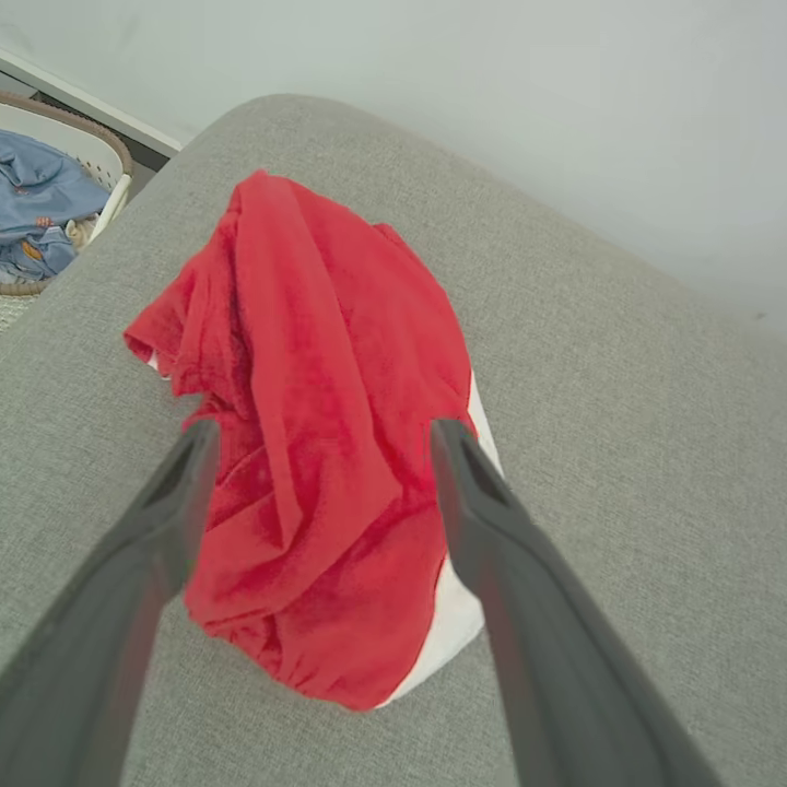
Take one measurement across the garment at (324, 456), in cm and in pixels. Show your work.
Physical span ~ 21.2 cm
Edges: (258, 170), (383, 706)
Span in pixels = sqrt((383 - 258)**2 + (706 - 170)**2) = 550 px
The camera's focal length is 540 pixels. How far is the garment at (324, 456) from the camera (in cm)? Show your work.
Distance from the camera = focal length * physical span / span in pixels = 540 * 21.2 / 550 = 20.8 cm
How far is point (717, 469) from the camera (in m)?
0.28
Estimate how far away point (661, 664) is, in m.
0.23
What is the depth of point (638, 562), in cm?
25.0
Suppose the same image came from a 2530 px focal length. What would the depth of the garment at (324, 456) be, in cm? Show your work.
Distance from the camera = focal length * physical span / span in pixels = 2530 * 21.2 / 550 = 97.5 cm
